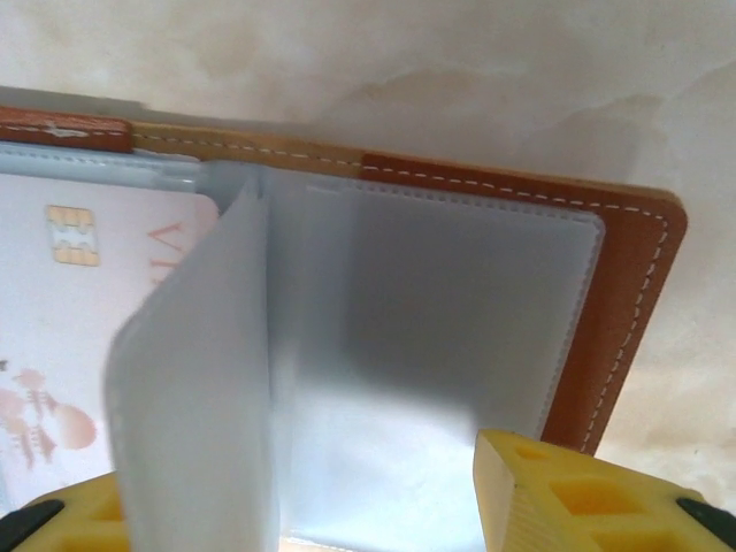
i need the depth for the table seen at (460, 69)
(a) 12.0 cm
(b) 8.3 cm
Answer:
b
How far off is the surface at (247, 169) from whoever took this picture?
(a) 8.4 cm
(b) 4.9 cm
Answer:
a
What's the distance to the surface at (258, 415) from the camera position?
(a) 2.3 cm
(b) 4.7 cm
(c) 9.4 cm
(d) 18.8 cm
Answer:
c
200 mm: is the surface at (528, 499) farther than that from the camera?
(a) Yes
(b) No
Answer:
b
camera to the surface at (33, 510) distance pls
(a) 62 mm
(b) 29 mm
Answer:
a
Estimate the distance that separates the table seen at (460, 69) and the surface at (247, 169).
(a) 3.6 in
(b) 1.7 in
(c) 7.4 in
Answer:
b
